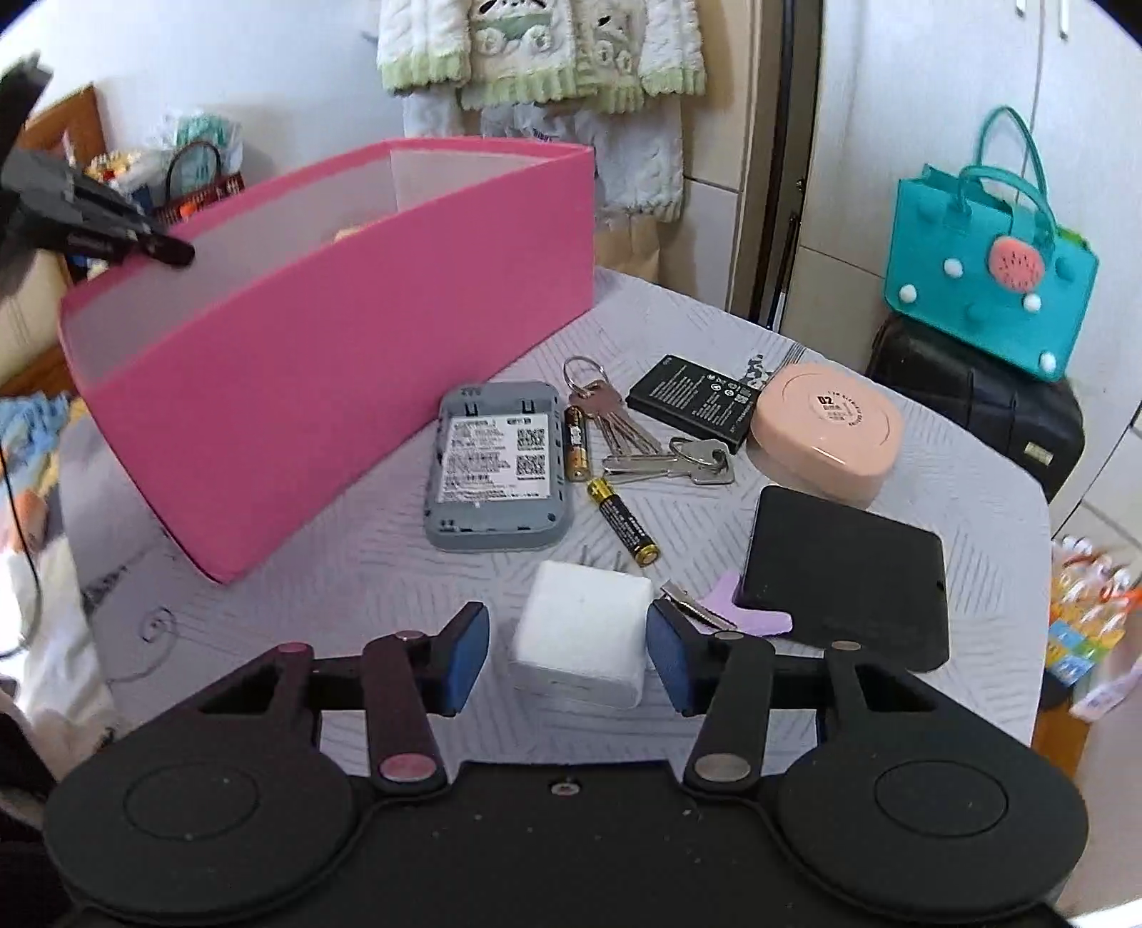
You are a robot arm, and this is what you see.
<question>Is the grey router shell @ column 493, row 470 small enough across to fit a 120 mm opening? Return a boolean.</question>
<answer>true</answer>
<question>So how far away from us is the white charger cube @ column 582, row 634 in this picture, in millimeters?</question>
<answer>Roughly 162 mm from the viewpoint.</answer>
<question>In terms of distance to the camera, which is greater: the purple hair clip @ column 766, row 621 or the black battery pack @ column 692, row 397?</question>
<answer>Farther: the black battery pack</answer>
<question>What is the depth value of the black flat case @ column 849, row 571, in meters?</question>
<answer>Estimated at 0.178 m.</answer>
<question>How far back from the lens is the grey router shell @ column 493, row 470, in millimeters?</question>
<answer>The camera is 238 mm from the grey router shell @ column 493, row 470.</answer>
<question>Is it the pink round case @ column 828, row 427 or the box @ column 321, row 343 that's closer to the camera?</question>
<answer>The box is closer.</answer>
